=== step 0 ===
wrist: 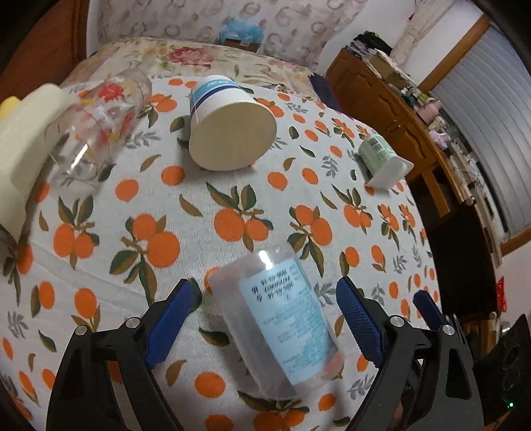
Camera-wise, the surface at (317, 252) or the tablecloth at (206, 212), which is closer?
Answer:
The tablecloth at (206, 212).
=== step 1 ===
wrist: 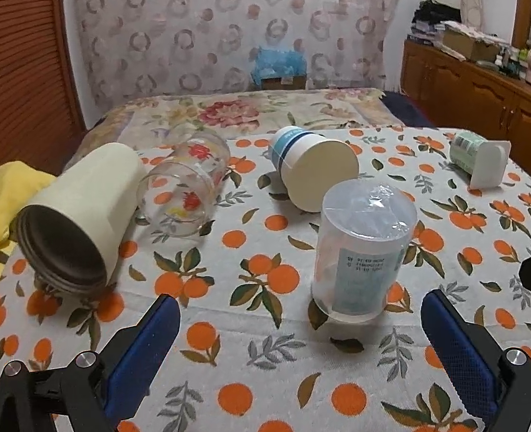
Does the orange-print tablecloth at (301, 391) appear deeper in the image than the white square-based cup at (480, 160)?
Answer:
No.
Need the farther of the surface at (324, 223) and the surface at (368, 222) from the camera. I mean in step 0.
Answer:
The surface at (368, 222).
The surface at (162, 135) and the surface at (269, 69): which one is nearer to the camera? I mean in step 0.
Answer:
The surface at (162, 135).
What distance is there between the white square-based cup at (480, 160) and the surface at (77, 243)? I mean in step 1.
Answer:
431 millimeters.
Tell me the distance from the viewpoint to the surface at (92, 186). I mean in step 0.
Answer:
123 millimeters.
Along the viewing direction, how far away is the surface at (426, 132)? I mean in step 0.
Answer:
936 millimeters.
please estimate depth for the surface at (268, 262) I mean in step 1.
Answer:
239 millimeters.
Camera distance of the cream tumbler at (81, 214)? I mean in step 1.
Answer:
179 millimeters.
